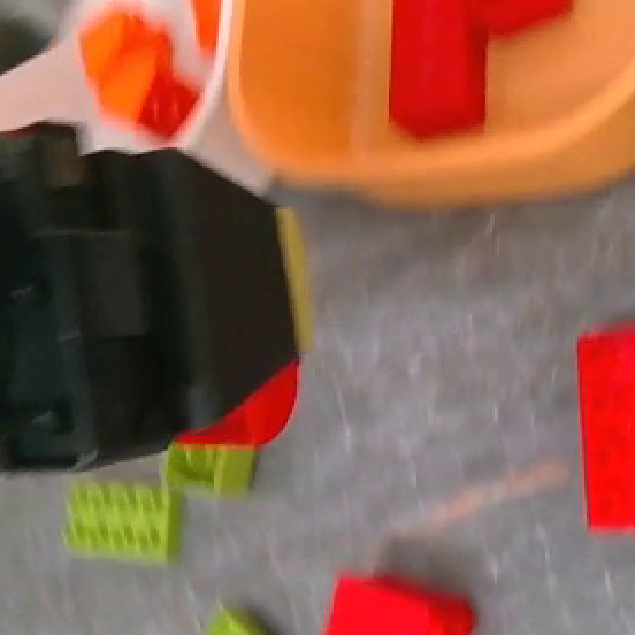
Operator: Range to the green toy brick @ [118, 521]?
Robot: 402 millimetres or so.
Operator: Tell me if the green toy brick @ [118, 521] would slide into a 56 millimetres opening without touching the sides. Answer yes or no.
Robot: Yes
